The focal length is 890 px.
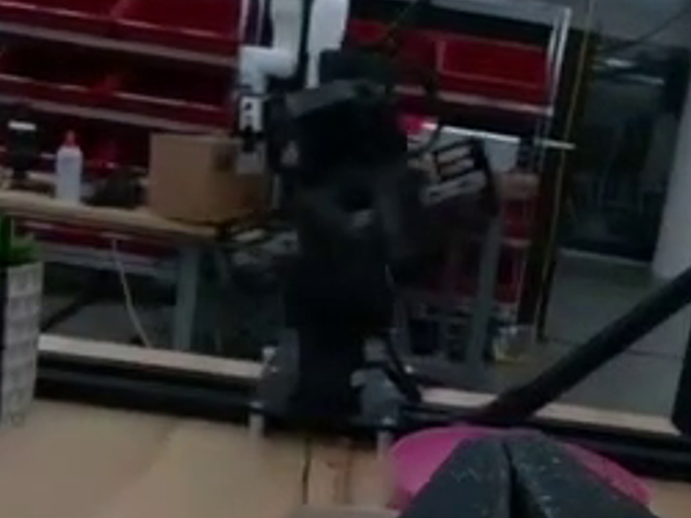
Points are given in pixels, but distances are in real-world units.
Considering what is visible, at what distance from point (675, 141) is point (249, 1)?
2407 millimetres

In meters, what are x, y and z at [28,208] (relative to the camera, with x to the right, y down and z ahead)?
(-1.058, -0.165, 3.147)

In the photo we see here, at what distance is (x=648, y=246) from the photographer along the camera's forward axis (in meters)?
4.884

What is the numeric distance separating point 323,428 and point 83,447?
20.6cm

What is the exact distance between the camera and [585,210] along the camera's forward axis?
4.908 meters

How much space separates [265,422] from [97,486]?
18.8 centimetres

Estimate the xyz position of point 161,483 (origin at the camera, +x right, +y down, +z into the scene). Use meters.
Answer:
(-0.130, 0.161, 0.642)

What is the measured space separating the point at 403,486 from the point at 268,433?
0.157 meters

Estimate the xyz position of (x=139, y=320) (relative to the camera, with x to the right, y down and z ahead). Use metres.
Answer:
(-0.801, 0.250, 3.594)

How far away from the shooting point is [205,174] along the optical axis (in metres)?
3.100

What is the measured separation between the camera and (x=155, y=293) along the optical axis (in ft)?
12.286

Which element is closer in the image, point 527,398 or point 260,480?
point 260,480

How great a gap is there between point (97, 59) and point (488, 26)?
1.961 metres

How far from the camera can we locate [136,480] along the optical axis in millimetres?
643

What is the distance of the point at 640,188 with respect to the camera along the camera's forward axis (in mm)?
4872

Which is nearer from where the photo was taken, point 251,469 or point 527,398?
point 251,469

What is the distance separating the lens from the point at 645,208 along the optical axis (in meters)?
4.874

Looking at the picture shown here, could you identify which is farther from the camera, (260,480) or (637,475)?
(637,475)

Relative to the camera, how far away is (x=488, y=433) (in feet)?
2.523

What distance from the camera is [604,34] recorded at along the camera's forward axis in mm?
4921

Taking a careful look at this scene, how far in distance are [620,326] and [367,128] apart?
336 mm
